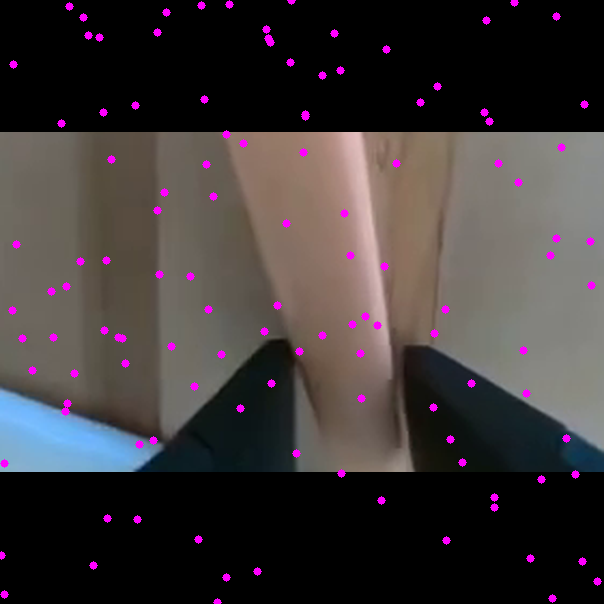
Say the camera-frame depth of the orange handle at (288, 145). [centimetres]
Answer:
The range from the camera to the orange handle at (288, 145) is 8.5 centimetres.
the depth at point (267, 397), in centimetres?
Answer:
The picture puts point (267, 397) at a depth of 8.4 centimetres.
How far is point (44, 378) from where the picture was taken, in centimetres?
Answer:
Judging by eye, point (44, 378) is 11.5 centimetres from the camera.
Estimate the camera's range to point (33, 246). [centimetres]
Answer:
The camera sees point (33, 246) at a depth of 10.7 centimetres.
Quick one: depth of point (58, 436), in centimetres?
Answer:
The camera is separated from point (58, 436) by 11.4 centimetres.
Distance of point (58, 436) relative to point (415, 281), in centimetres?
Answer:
The real-world distance between point (415, 281) and point (58, 436) is approximately 6.2 centimetres.
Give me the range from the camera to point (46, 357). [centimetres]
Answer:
From where the picture was taken, point (46, 357) is about 11.3 centimetres away.
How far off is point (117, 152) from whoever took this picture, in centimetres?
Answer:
From where the picture was taken, point (117, 152) is about 9.9 centimetres away.
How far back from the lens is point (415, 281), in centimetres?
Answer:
The distance from the camera to point (415, 281) is 10.3 centimetres.
